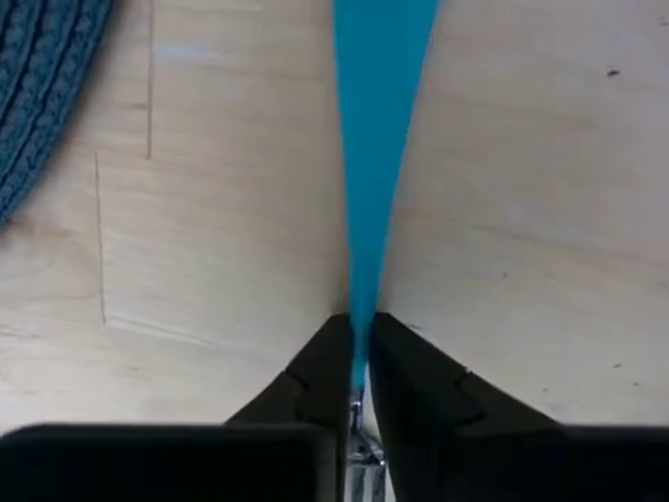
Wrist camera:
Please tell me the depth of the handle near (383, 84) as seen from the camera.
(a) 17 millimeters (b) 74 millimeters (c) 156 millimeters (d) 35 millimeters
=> (b) 74 millimeters
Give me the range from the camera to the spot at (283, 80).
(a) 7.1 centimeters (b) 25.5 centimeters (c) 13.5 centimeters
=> (a) 7.1 centimeters
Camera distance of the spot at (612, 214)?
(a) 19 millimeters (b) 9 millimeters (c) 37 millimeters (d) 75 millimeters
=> (d) 75 millimeters
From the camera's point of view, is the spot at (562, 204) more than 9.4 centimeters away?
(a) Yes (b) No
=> (b) No
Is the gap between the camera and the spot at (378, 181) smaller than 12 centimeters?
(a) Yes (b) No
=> (a) Yes
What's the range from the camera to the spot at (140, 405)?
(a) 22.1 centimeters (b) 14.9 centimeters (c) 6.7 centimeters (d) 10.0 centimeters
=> (d) 10.0 centimeters
